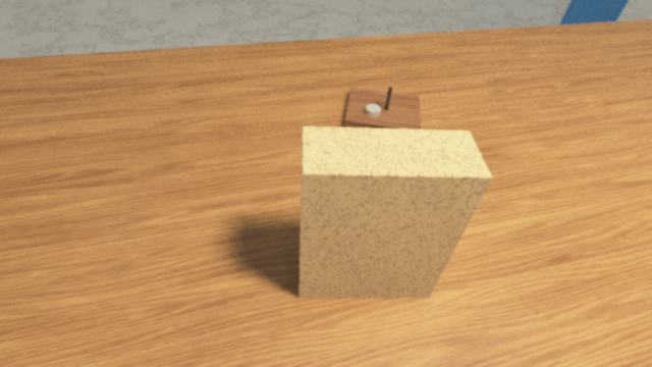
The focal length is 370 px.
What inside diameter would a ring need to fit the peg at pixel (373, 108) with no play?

0.7 inches.

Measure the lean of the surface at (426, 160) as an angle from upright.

90 deg.

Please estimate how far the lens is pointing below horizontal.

45 deg.

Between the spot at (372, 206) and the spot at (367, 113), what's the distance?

10.2 inches.

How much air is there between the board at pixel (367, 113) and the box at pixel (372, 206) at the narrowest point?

6.7 inches.

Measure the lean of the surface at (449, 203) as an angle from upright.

0 deg.

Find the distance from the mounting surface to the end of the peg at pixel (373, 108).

0.3 inches.

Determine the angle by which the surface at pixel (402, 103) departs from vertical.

90 deg.

